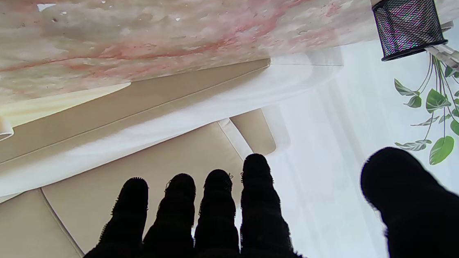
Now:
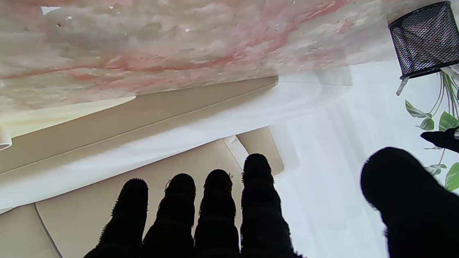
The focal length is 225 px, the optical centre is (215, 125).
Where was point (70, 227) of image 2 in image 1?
[77, 209]
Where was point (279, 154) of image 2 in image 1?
[271, 133]
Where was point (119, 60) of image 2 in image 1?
[114, 49]
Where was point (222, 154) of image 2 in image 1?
[217, 136]
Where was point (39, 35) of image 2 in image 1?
[35, 29]
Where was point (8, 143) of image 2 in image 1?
[10, 132]
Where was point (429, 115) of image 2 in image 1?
[417, 93]
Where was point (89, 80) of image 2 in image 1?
[85, 69]
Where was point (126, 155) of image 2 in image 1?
[125, 140]
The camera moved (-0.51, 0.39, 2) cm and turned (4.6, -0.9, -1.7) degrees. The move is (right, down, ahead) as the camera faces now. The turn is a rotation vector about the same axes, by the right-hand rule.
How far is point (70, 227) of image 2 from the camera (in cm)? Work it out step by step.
Match in image 1: (77, 209)
Lens distortion: small
Without the rotation = (77, 209) rotated by (-4.6, 0.9, 1.7) degrees = (75, 225)
Parallax in x = 75 - 70 = 5 px, too small to triangulate
Depth by eye: about 40.4 cm
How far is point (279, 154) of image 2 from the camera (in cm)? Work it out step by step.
Match in image 1: (271, 133)
Lens distortion: small
Without the rotation = (271, 133) rotated by (-4.6, 0.9, 1.7) degrees = (275, 153)
Parallax in x = 275 - 279 = -4 px, too small to triangulate
Depth by eye: about 56.4 cm
